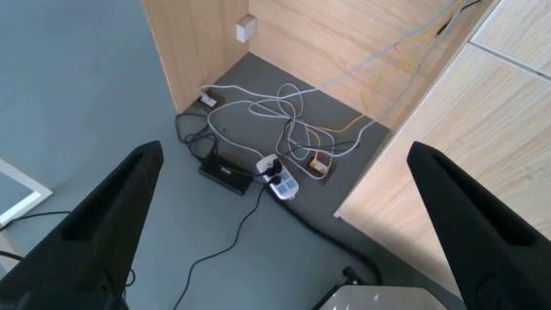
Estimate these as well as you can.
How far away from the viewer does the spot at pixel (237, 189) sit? 42.3 inches
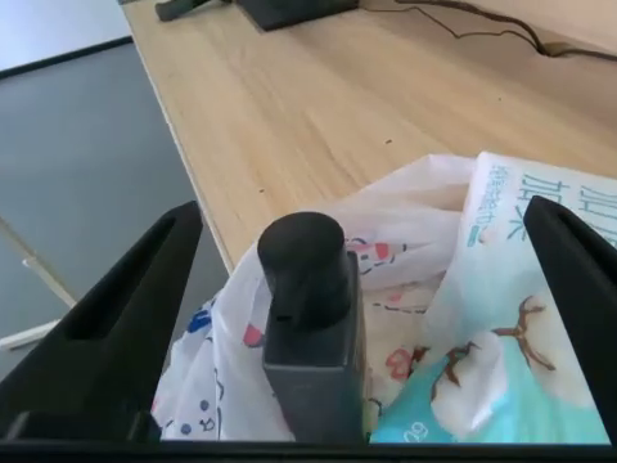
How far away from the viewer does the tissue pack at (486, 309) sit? 6.9 inches
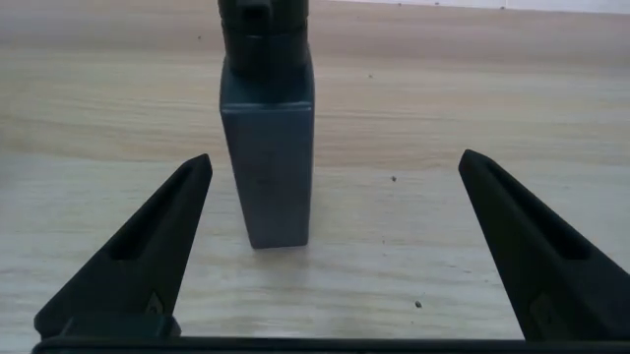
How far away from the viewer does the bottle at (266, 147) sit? 5.0 inches
